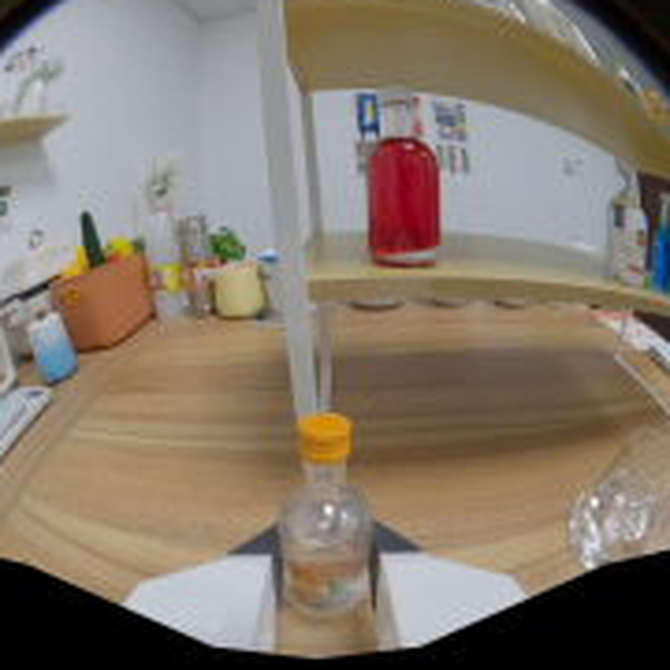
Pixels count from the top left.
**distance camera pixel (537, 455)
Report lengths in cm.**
23.0

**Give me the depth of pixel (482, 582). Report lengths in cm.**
6.1

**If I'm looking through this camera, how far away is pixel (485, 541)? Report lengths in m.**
0.165

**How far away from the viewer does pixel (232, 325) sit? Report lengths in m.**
0.540

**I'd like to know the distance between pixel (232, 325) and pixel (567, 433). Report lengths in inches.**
20.2

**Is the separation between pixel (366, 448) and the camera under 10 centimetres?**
no

